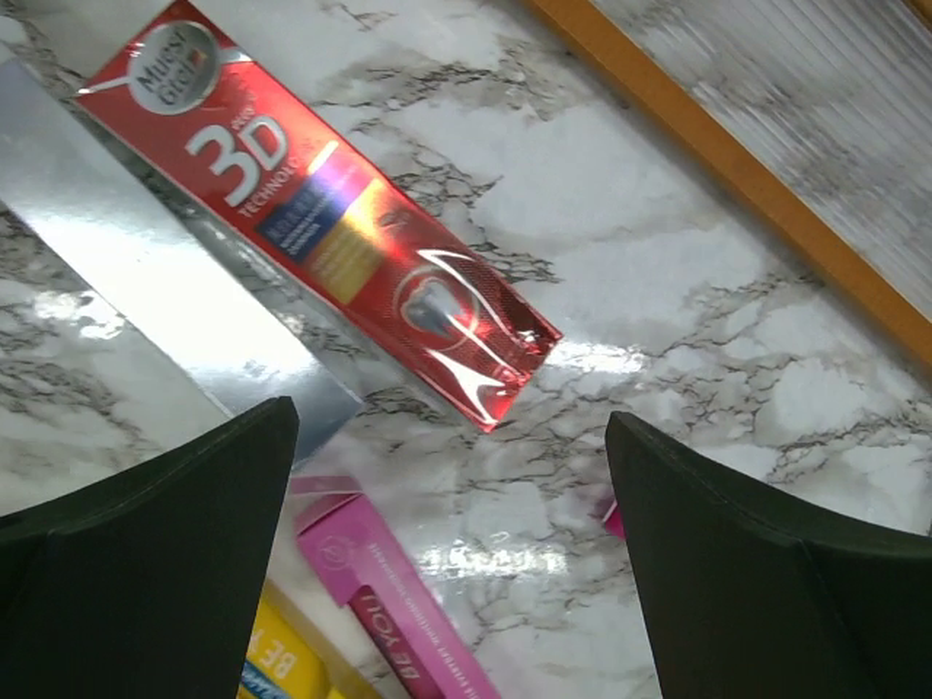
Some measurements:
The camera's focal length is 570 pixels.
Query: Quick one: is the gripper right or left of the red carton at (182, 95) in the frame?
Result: right
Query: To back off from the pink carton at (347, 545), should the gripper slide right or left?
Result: right
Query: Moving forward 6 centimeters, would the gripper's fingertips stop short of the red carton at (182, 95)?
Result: yes
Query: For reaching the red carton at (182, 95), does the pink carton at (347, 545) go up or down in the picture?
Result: up
